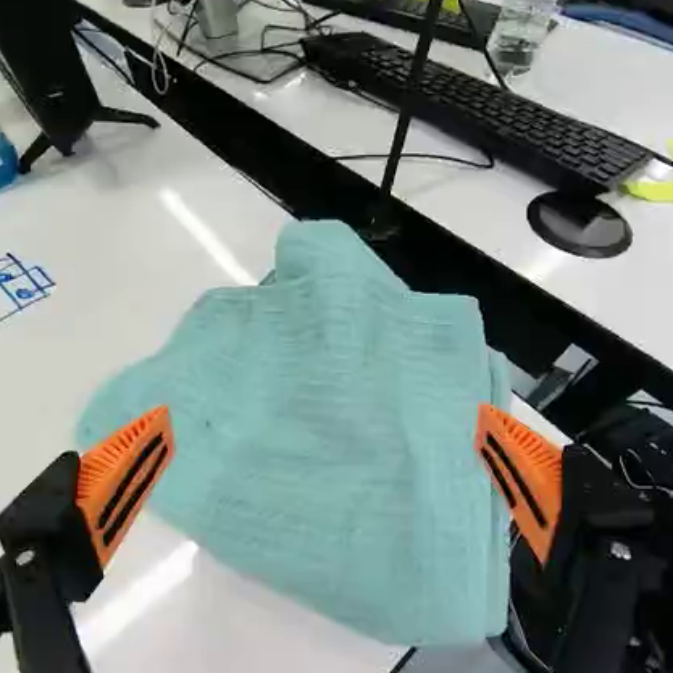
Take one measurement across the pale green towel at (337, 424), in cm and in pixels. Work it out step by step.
Actual size ≈ 23.6 cm
Edges: (175, 331), (506, 522)
Size in the image = √((506 − 175)² + (522 − 331)²) = 382 px
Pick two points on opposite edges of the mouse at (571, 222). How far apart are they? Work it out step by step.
Actual size ≈ 9.2 cm
Edges: (527, 214), (631, 235)
Size in the image = √((631 − 527)² + (235 − 214)²) = 106 px
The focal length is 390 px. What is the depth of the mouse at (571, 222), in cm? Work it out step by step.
Depth = focal length × actual size / size in the image = 390 × 9.2 / 106 = 33.8 cm
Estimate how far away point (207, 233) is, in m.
0.349
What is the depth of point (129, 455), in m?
0.143
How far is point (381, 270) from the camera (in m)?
0.241
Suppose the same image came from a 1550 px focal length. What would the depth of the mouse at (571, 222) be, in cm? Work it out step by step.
Depth = focal length × actual size / size in the image = 1550 × 9.2 / 106 = 134.5 cm
